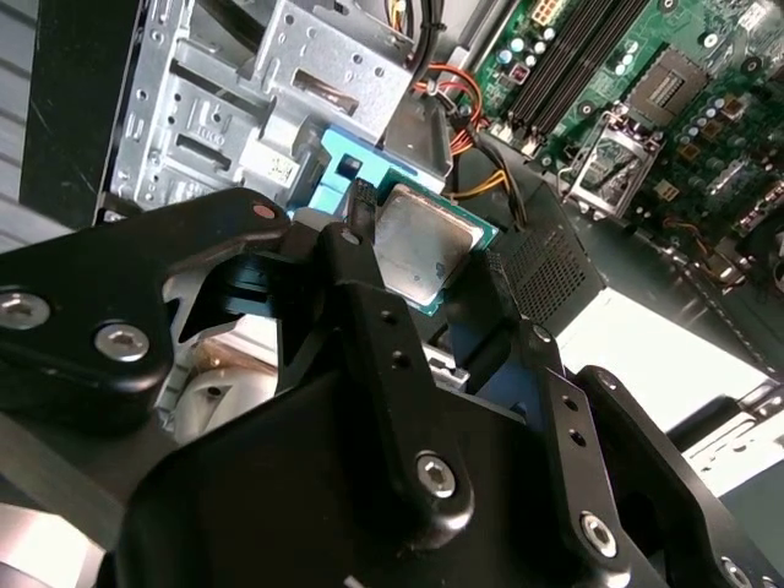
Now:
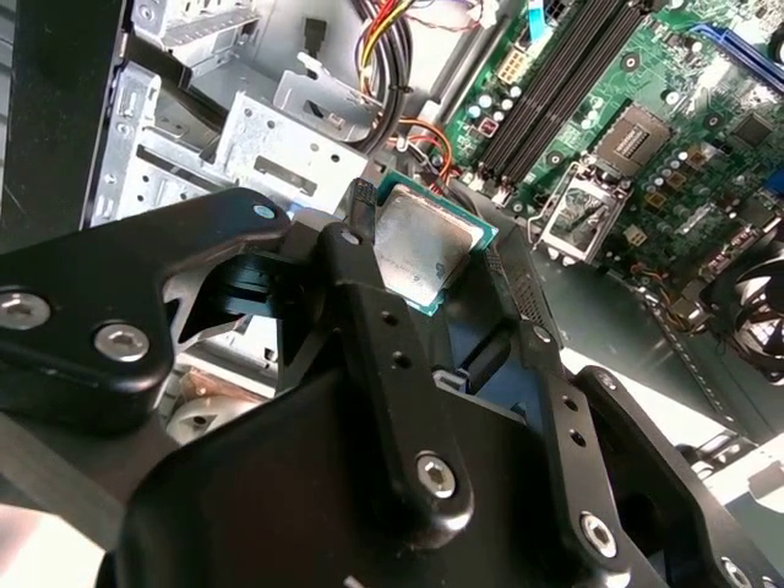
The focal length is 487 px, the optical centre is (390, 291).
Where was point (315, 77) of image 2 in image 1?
[345, 13]
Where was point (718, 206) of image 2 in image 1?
[753, 159]
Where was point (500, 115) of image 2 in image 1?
[532, 60]
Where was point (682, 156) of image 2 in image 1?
[719, 103]
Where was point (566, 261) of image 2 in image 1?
[597, 215]
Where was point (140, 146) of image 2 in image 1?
[173, 60]
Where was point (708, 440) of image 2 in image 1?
[750, 391]
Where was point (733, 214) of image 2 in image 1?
[769, 166]
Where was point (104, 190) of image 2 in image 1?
[135, 108]
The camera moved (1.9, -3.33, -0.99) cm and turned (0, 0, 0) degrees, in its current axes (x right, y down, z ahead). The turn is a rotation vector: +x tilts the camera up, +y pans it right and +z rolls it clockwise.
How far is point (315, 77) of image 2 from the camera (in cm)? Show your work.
In image 1: (345, 13)
Lens distortion: small
Corrected for the turn = (345, 13) rotated by (0, 0, 0) degrees = (345, 13)
Disparity in y = 13 − 77 = -64 px
Pixels from centre = 13 − 291 = -278 px
Depth = (focal length × move down − pixels from centre × move ahead) / disparity = (487 × (-3.33) − (-278) × (-0.99)) / (-64) = (-1621.71 − 275.22) / (-64) = -1896.93 / (-64) = 29.6 cm
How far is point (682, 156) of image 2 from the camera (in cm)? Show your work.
In image 1: (719, 103)
Lens distortion: small
Corrected for the turn = (719, 103) rotated by (0, 0, 0) degrees = (719, 103)
Disparity in y = 103 − 156 = -53 px
Pixels from centre = 103 − 291 = -188 px
Depth = (focal length × move down − pixels from centre × move ahead) / disparity = (487 × (-3.33) − (-188) × (-0.99)) / (-53) = (-1621.71 − 186.12) / (-53) = -1807.83 / (-53) = 34.1 cm
